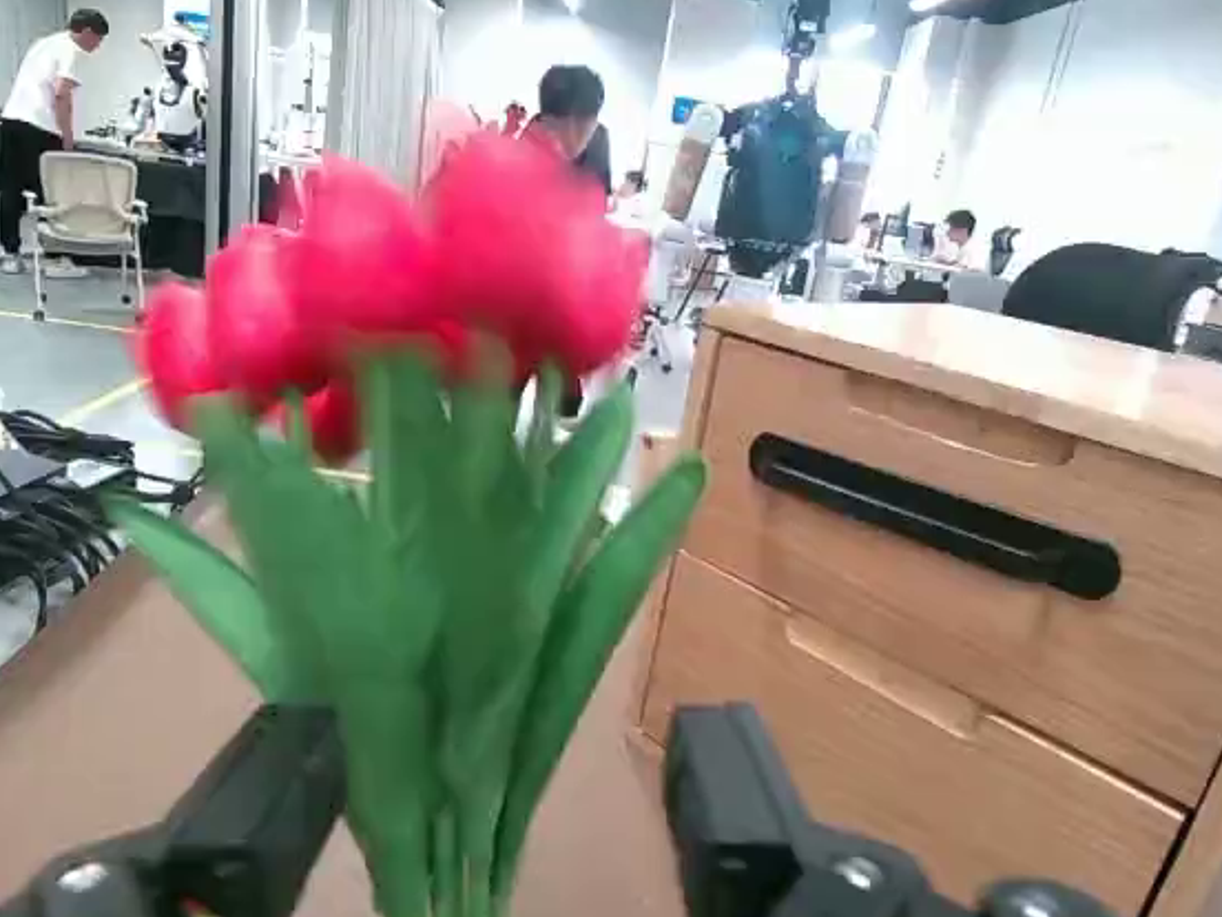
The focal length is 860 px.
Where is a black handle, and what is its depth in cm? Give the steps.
Position in the image: (933, 519)
Edge pixels: (748, 458), (1120, 580)
Span in the image = √((1120 − 748)² + (580 − 458)²) = 391 px
Physical span ≈ 20.3 cm
Distance = focal length × physical span ÷ span in the image = 860 × 20.3 ÷ 391 = 44.6 cm
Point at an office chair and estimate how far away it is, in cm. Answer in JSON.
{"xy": [89, 211], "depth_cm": 466.2}
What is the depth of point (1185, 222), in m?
5.110
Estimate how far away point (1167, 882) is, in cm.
38.9
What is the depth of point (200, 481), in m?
0.909
